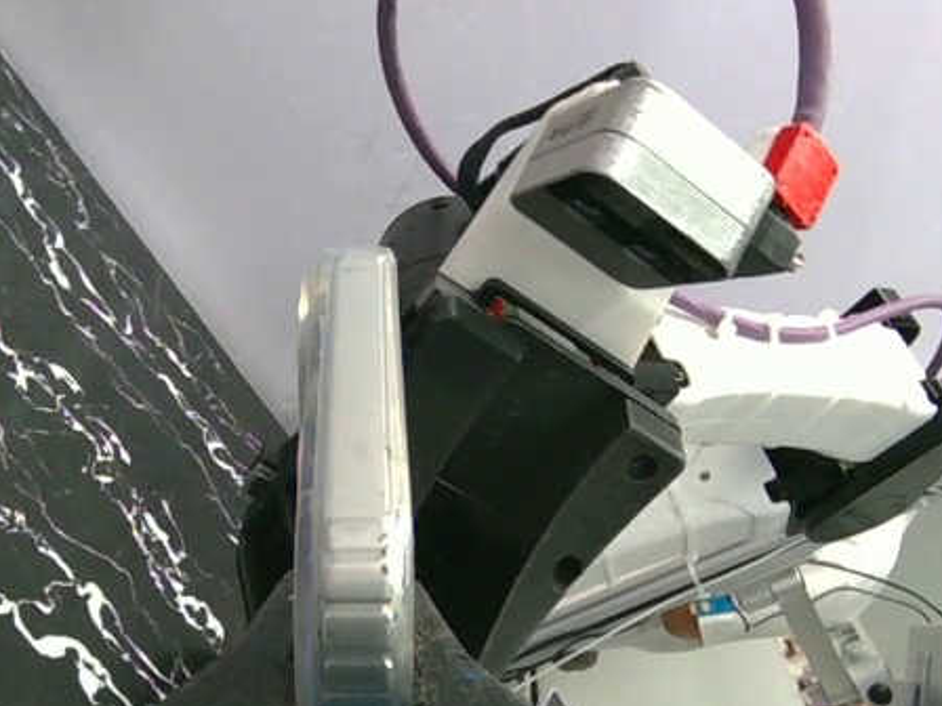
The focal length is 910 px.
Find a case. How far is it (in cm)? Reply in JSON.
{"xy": [356, 490], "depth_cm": 9.0}
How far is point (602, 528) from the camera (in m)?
0.235
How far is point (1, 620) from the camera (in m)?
0.428
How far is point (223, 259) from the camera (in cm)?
77.6
